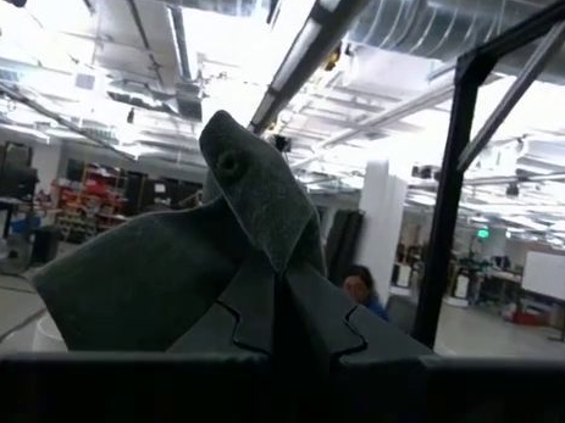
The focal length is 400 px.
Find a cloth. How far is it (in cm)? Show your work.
Position in the image: (127, 293)
Edge pixels: (50, 314), (294, 181)
Span in pixels = √((294 − 50)² + (314 − 181)²) = 278 px
Real span ≈ 7.8 cm
Depth = focal length × real span / span in pixels = 400 × 7.8 / 278 = 11.2 cm
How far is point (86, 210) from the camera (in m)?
5.697
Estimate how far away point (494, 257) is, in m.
5.317
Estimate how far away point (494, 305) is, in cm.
529.0
